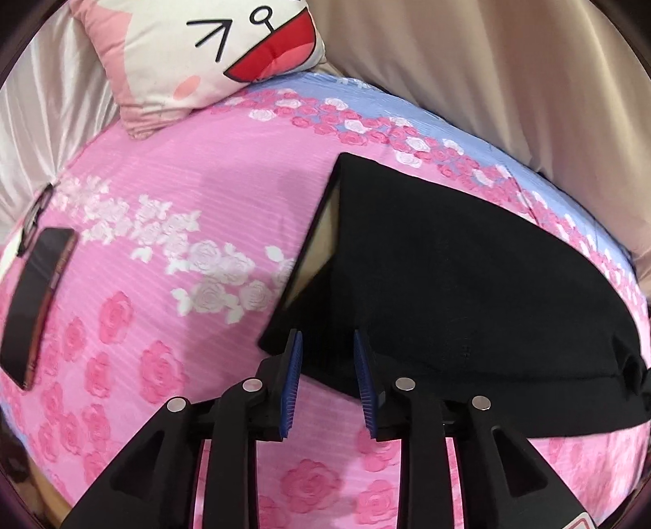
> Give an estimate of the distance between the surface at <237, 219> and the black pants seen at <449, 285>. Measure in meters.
As the crow flies, the surface at <237, 219> to the black pants seen at <449, 285> is 0.165 m.
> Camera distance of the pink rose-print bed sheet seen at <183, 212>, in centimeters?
Seen from the camera, the pink rose-print bed sheet seen at <183, 212> lies at a depth of 18.3 cm.
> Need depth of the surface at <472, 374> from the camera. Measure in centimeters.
The surface at <472, 374> appears at a camera distance of 13.4 cm.
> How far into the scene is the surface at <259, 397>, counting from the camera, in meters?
From the viewpoint of this photo, the surface at <259, 397> is 0.070 m away.
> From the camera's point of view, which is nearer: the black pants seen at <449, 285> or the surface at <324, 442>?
Of the black pants seen at <449, 285> and the surface at <324, 442>, the shallower in depth is the surface at <324, 442>.
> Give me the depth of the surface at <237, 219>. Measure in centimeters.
The camera sees the surface at <237, 219> at a depth of 18.6 cm.
